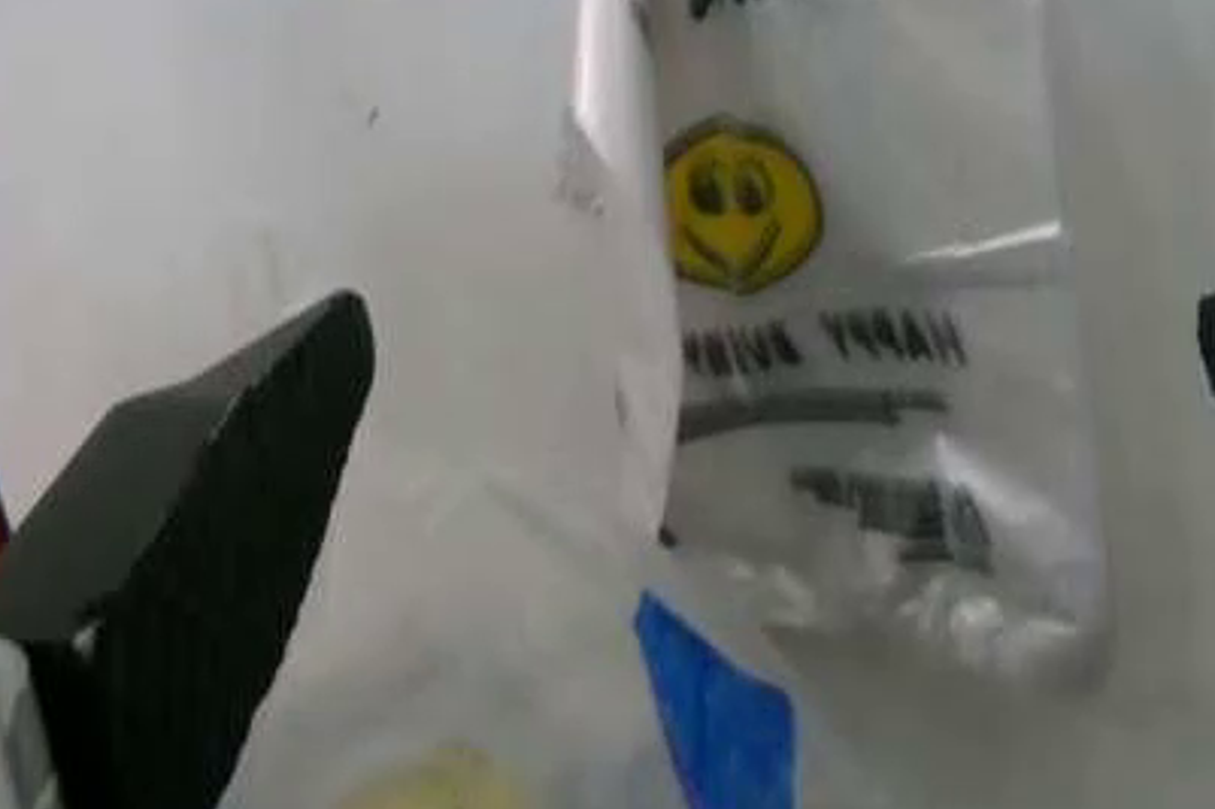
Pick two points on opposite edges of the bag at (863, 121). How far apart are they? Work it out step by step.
True span ≈ 16.7 cm
Edges: (606, 151), (1045, 100)
Span in pixels = √((1045 − 606)² + (151 − 100)²) = 442 px
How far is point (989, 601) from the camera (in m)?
0.427
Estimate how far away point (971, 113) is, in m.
0.378
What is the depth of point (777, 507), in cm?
50.4
